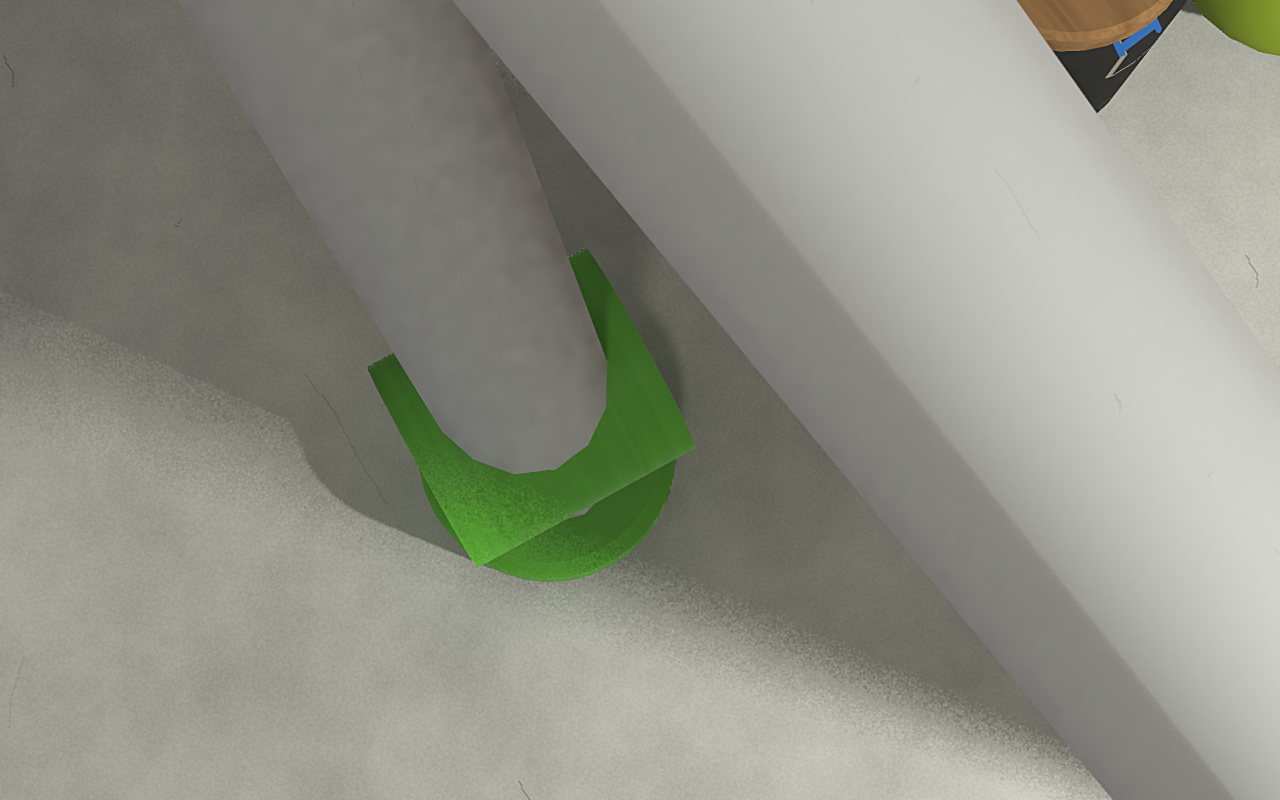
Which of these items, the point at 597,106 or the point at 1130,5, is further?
the point at 1130,5

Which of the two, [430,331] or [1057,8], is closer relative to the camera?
[430,331]

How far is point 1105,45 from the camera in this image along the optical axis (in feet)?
2.54

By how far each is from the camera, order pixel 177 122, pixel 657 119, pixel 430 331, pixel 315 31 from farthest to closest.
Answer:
pixel 177 122 → pixel 430 331 → pixel 315 31 → pixel 657 119

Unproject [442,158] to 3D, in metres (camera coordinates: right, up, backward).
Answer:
(-0.032, 0.039, -0.513)

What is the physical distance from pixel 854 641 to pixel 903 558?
27mm

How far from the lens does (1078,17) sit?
761 mm

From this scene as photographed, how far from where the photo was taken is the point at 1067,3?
76.2 centimetres

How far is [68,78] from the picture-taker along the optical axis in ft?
2.93

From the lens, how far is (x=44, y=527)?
2.893 feet

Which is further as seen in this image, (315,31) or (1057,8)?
(1057,8)

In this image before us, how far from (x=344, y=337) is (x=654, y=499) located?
0.10m

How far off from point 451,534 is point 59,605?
117 millimetres

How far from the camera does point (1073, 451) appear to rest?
0.965ft

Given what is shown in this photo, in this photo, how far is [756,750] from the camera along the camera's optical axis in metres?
0.88

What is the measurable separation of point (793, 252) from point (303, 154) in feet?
0.76

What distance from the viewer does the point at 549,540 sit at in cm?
84.6

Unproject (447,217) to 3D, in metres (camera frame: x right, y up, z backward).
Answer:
(-0.033, 0.031, -0.537)

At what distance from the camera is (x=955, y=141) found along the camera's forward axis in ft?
0.92

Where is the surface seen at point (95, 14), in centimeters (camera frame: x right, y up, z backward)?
(-15.5, 11.0, -89.6)

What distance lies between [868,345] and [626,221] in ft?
1.98

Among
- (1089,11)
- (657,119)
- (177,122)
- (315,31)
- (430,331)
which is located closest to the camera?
(657,119)
